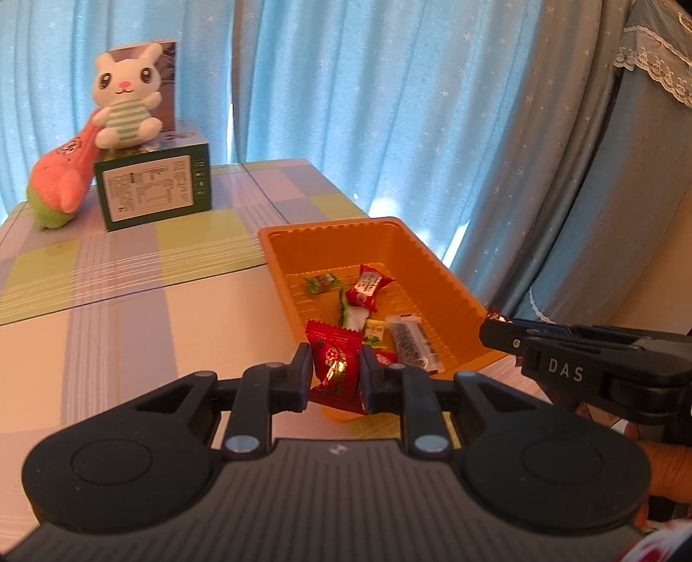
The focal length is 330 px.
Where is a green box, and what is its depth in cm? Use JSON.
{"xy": [157, 180], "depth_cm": 46.3}
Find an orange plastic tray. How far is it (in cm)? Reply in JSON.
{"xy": [426, 289], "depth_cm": 41.9}
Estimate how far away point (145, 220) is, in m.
0.489
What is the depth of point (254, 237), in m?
0.503
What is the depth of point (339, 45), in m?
0.670
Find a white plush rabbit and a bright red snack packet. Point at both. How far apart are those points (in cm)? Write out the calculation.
White plush rabbit: pixel (126, 86), depth ≈ 37.0 cm
Bright red snack packet: pixel (361, 295), depth ≈ 40.2 cm
Difference across the image ≈ 49.0 cm
Depth difference = 40.2 − 37.0 = 3.2 cm
Straight-line distance = √(difference across the image² + depth difference²) = √(49.0² + 3.2²) = 49.1 cm
